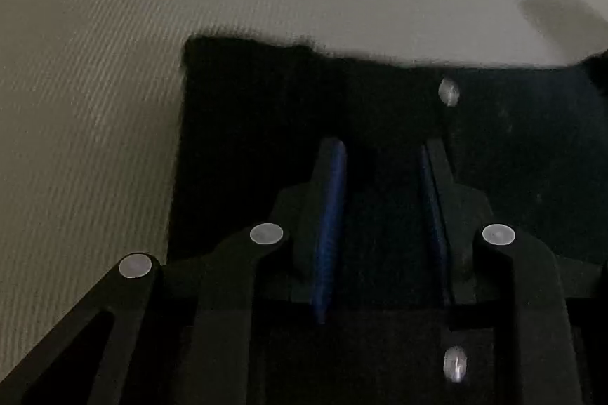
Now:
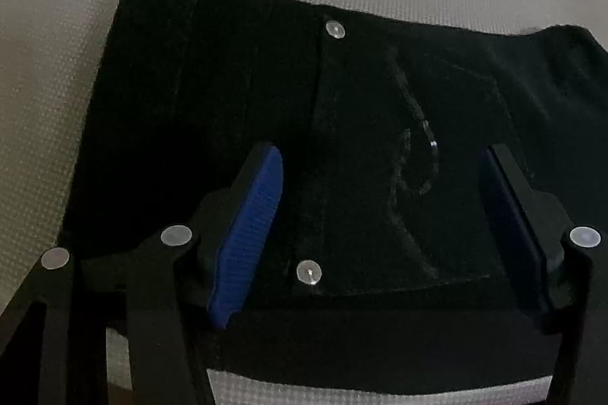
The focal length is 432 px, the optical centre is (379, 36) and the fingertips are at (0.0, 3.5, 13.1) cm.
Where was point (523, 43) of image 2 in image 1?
[585, 76]
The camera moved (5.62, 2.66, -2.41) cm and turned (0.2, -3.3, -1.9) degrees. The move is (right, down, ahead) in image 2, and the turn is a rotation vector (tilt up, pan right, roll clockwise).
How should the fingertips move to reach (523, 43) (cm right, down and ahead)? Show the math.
Match in image 1: (585, 76)
Lens distortion: too large to triangulate
Estimated depth: about 29.9 cm
Right of the camera: about 10.3 cm
Down from the camera: about 0.5 cm
From the fingertips = (right, down, depth) - fingertips = (10.3, 0.5, 29.9) - (0.0, 3.5, 13.1) = (10.3, -3.0, 16.8) cm
Is that point where the fingertips would close? no
